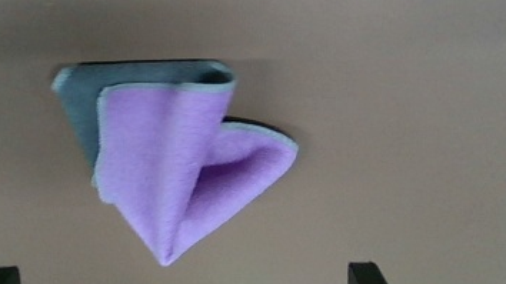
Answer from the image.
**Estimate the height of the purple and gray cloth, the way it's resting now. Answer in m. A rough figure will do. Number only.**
0.05

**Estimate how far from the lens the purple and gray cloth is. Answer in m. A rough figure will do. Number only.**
0.36

